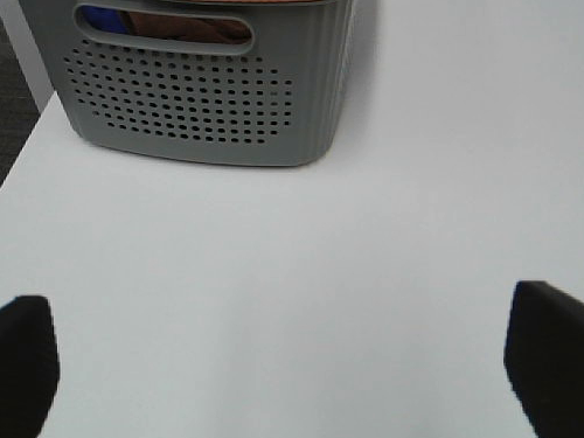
The distance from the camera to the point at [375, 13] exceeds that to the point at [69, 331] by 0.239m.
Measured from the camera, the grey perforated basket located at [199, 98] is 0.418m away.
The point at [353, 160] has a depth from the camera of 0.495m.
From the lens, the point at [12, 355] is about 0.103m away.
